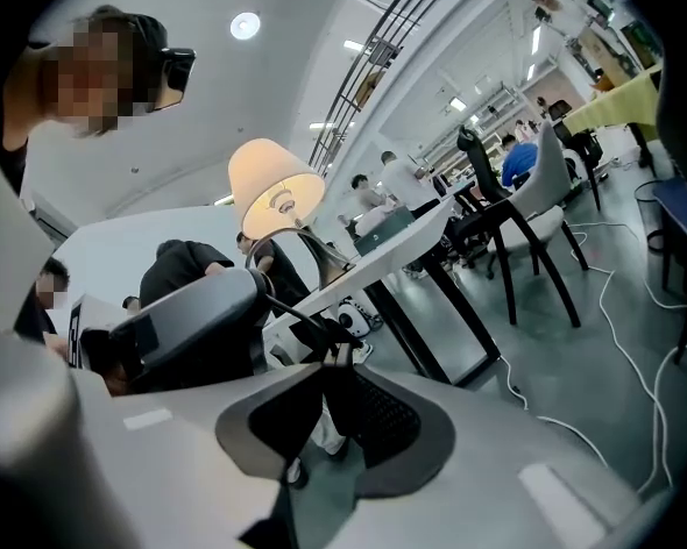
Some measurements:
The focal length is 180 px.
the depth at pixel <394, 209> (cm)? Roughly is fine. Approximately 65 cm.
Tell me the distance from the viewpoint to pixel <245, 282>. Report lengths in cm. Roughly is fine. Approximately 9 cm.
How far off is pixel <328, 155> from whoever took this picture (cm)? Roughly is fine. Approximately 401 cm.
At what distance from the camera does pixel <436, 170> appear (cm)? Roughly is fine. Approximately 266 cm.
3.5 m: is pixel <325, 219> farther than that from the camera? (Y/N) Y.
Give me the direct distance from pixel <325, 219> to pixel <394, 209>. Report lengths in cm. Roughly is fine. Approximately 465 cm.
